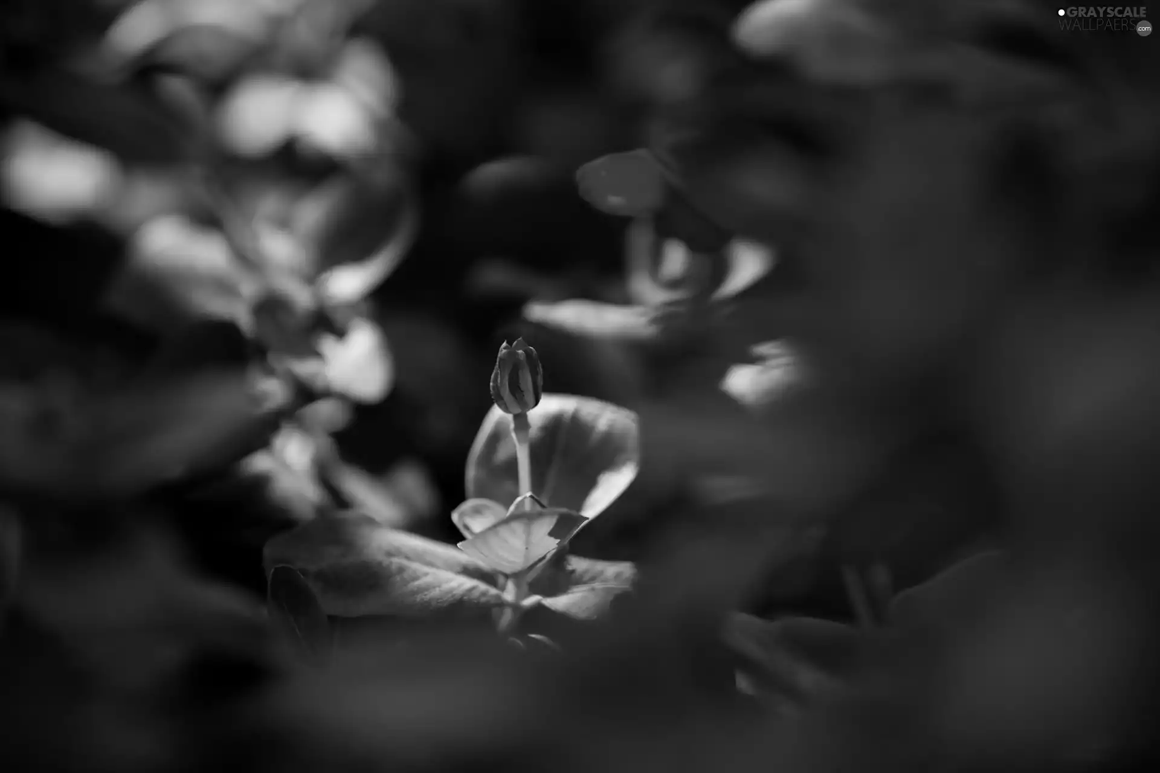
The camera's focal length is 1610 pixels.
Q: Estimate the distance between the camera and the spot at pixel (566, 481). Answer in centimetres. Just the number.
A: 30.5
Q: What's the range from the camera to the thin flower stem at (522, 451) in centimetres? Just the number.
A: 28.8
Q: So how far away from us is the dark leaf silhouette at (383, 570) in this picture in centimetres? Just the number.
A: 27.6
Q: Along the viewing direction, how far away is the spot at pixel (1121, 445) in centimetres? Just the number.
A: 17.8
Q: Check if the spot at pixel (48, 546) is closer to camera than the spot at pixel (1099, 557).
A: no
